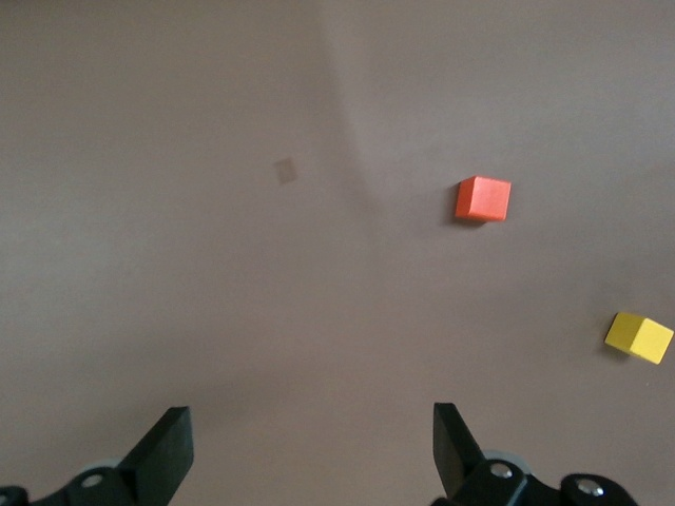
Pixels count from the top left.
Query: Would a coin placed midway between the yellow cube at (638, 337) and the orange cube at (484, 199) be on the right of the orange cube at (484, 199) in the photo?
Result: Yes
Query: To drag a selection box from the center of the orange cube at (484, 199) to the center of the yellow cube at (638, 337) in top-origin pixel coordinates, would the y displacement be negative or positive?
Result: Positive
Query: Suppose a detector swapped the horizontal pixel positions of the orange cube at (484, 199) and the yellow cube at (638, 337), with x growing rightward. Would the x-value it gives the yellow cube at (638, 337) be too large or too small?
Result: Too small
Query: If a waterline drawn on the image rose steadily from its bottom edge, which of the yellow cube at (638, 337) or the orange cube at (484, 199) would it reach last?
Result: The orange cube
